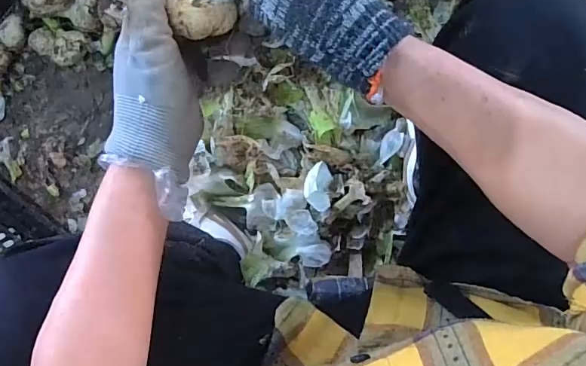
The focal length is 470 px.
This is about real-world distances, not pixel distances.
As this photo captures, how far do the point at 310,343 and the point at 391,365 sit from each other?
12.2 cm

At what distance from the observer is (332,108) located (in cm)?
64.7

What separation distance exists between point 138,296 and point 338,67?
0.600 feet

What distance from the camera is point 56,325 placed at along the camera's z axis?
0.248 meters

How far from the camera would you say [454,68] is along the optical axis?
246 millimetres

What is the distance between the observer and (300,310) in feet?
1.341

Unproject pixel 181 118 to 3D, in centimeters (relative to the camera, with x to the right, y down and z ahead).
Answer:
(-6.5, -3.8, 26.4)

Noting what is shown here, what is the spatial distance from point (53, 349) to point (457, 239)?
1.003 ft

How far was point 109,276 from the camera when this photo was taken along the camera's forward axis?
255 millimetres

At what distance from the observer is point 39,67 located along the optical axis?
2.255ft

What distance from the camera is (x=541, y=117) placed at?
238 mm

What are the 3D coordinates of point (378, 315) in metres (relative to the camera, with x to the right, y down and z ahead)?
(0.069, 0.104, 0.353)

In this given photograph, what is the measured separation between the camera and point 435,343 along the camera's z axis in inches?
10.17

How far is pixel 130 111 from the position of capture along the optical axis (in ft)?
0.844

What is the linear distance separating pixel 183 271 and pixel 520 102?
13.69 inches

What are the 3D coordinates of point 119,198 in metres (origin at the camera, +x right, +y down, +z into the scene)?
(-0.100, 0.009, 0.257)
